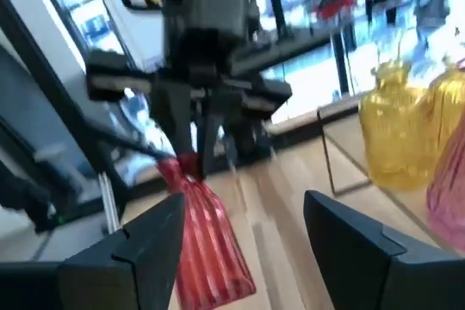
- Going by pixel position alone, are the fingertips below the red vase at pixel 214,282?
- no
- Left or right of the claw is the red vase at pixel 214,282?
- left
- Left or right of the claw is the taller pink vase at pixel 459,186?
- right
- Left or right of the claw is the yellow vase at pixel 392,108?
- right
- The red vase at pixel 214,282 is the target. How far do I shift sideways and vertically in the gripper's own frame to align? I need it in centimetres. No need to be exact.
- left: 1 centimetre, then down: 8 centimetres
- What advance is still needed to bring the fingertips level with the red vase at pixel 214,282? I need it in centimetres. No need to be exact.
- 4 centimetres
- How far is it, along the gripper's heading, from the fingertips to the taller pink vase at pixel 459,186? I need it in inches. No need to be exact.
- 4 inches
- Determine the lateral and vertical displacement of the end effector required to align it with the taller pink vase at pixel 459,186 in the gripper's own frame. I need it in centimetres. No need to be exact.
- right: 17 centimetres, then down: 4 centimetres
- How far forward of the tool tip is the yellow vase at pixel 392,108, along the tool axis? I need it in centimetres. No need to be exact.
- 17 centimetres
